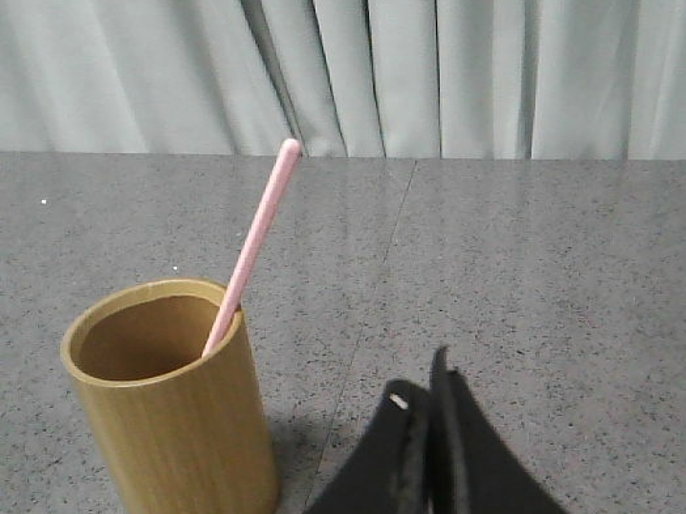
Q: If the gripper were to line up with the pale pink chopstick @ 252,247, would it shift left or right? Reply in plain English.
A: My answer: left.
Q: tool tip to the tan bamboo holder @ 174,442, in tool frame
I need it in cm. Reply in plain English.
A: I'd say 11.3 cm left, 11.4 cm down and 14.6 cm forward.
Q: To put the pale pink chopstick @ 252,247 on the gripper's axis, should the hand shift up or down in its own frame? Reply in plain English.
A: To aim directly at the pale pink chopstick @ 252,247, the end effector must shift, in its own frame, down.
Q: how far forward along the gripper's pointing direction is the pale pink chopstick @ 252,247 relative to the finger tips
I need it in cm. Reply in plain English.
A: Close to 18.5 cm.
